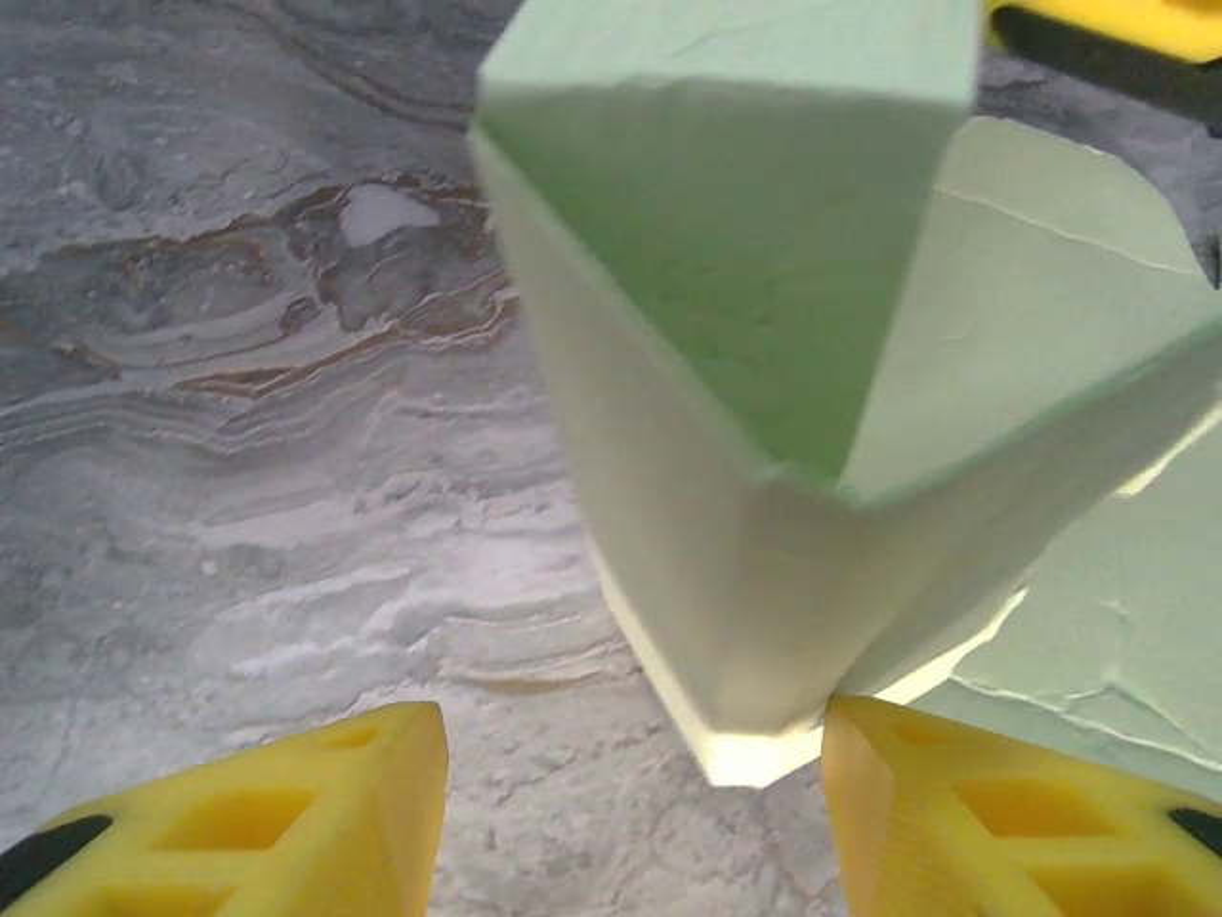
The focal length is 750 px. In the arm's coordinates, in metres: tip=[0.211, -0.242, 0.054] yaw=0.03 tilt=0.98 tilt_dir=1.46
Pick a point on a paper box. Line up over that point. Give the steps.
Paper box: at (764, 495)
Spot straight below the gripper: (584, 780)
Gap right in the image: about 0.000 m
Gap up in the image: about 0.008 m
Image right, in the arm's axes = (cos(yaw), sin(yaw)) = (cos(0.03), sin(0.03)) = (1.000, 0.030)
Image up, in the arm's axes = (-sin(yaw), cos(yaw)) = (-0.030, 1.000)
Move = gap right * image right + gap up * image up = 0.000 * (1.000, 0.030) + 0.008 * (-0.030, 1.000) = (0.000, 0.008) m
Target = tip + move = (0.211, -0.242) + (0.000, 0.008) = (0.211, -0.234) m
Length of the move = sqrt(0.000^2 + 0.008^2) = 0.008 m
Lined up before the move (within 0.02 m)? 0.008 < 0.02, so yes
